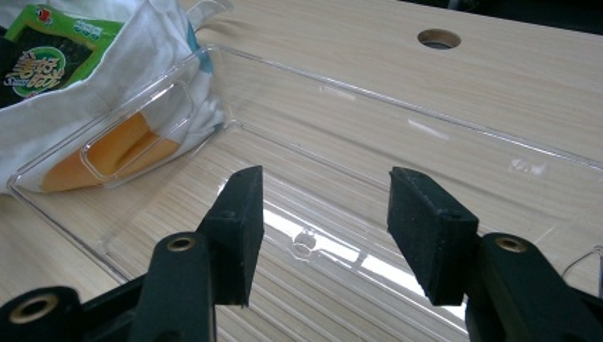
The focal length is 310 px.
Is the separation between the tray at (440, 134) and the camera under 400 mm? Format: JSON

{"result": true}

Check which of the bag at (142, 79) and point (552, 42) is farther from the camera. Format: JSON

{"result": "point (552, 42)"}

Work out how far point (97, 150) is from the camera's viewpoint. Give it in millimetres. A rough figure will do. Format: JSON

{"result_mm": 212}

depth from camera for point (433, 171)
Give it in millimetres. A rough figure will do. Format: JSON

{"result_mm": 243}

